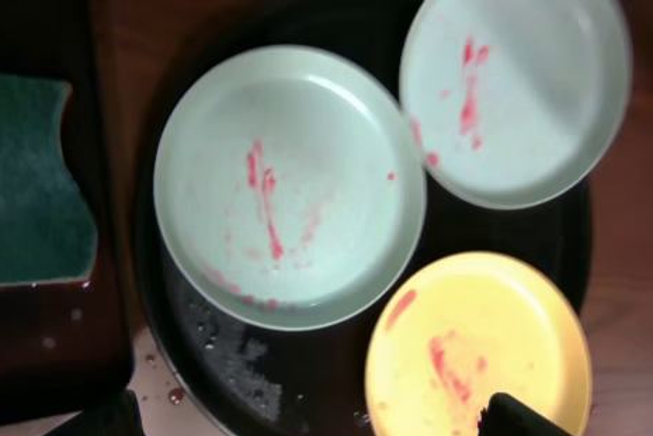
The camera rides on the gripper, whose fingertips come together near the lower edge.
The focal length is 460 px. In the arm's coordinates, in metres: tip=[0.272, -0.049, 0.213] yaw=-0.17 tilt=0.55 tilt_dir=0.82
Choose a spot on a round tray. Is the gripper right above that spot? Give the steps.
Round tray: at (233, 373)
Spot straight below the gripper: (204, 303)
Offset right in the image ≈ 0.019 m
Offset up in the image ≈ -0.048 m
Image right, in the arm's axes = (cos(yaw), sin(yaw)) = (cos(-0.17), sin(-0.17)) = (0.986, -0.169)
Image up, in the arm's axes = (-sin(yaw), cos(yaw)) = (0.169, 0.986)
Move = offset right · image right + offset up · image up = 0.019 · (0.986, -0.169) + (-0.048) · (0.169, 0.986) = (0.011, -0.051) m
New position = tip + move = (0.272, -0.049) + (0.011, -0.051) = (0.283, -0.100) m
Distance to move = √(0.011² + (-0.051)²) = 0.052 m
Lined up (within 0.02 m)? 0.052 ≥ 0.02, so no
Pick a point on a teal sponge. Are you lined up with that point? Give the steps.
Teal sponge: at (7, 177)
Spot straight below the gripper: (204, 303)
Offset right in the image ≈ -0.108 m
Offset up in the image ≈ 0.074 m
Image right, in the arm's axes = (cos(yaw), sin(yaw)) = (cos(-0.17), sin(-0.17)) = (0.986, -0.169)
Image up, in the arm's axes = (-sin(yaw), cos(yaw)) = (0.169, 0.986)
Move = offset right · image right + offset up · image up = -0.108 · (0.986, -0.169) + 0.074 · (0.169, 0.986) = (-0.094, 0.091) m
New position = tip + move = (0.272, -0.049) + (-0.094, 0.091) = (0.178, 0.042) m
Distance to move = √((-0.094)² + 0.091²) = 0.131 m
Lined up (within 0.02 m)? 0.131 ≥ 0.02, so no
